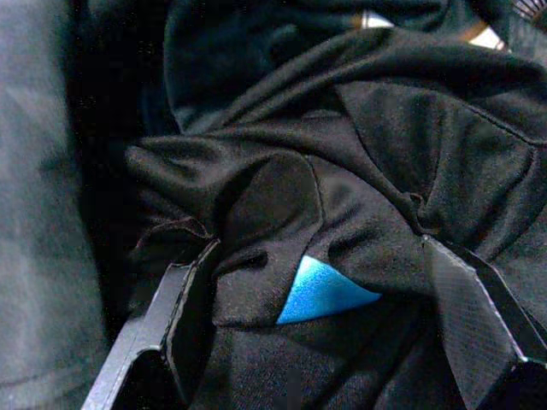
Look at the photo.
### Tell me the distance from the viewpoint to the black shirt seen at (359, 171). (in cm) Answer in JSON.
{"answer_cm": 10.0}

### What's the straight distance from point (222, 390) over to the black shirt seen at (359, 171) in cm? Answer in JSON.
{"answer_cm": 6.8}

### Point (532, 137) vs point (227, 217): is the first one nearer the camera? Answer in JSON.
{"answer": false}

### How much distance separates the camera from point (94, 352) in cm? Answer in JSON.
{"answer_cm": 7.3}

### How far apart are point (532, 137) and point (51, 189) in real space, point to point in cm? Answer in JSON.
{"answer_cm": 14.8}

